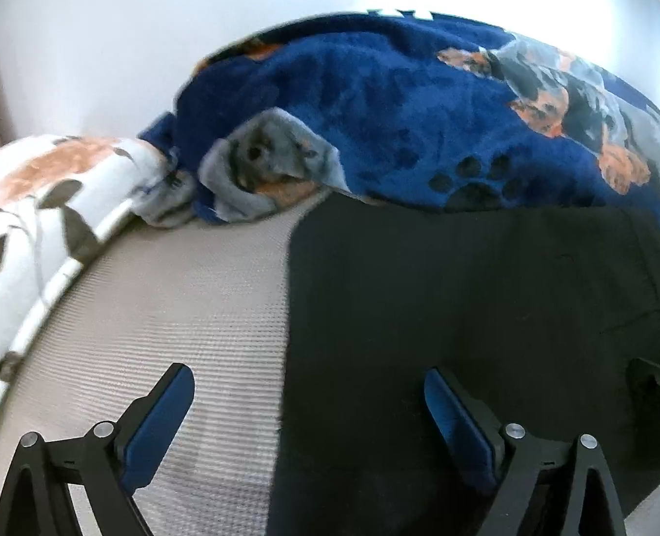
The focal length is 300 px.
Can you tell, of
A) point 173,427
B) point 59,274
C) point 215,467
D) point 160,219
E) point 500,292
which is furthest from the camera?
point 160,219

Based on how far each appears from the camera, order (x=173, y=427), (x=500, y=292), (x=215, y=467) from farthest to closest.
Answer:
(x=500, y=292)
(x=215, y=467)
(x=173, y=427)

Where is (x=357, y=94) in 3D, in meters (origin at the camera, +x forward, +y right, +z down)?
(0.191, 0.022, -0.126)

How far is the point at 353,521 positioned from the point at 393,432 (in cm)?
3.9

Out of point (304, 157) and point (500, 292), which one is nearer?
point (500, 292)

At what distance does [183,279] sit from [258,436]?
136mm

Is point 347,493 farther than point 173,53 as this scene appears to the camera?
No

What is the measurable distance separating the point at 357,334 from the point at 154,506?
13.3cm

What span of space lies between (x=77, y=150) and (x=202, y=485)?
390 mm

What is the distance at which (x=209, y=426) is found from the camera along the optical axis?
124 millimetres

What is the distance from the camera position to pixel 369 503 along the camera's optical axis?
84mm

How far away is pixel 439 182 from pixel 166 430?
230 mm

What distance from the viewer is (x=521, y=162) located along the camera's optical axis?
0.613 feet

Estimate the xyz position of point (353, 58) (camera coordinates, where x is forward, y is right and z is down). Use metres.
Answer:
(0.186, 0.021, -0.157)

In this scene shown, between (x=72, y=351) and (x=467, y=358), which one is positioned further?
(x=72, y=351)

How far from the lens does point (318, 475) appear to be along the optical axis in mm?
96

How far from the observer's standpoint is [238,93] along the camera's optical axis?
0.208 meters

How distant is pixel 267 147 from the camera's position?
22.6 centimetres

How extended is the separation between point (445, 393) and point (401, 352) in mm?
37

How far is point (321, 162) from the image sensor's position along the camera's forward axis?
0.241 m

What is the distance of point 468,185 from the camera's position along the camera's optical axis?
210mm

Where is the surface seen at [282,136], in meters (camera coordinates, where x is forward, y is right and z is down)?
(0.218, -0.036, -0.104)

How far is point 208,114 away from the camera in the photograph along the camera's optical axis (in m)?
0.223
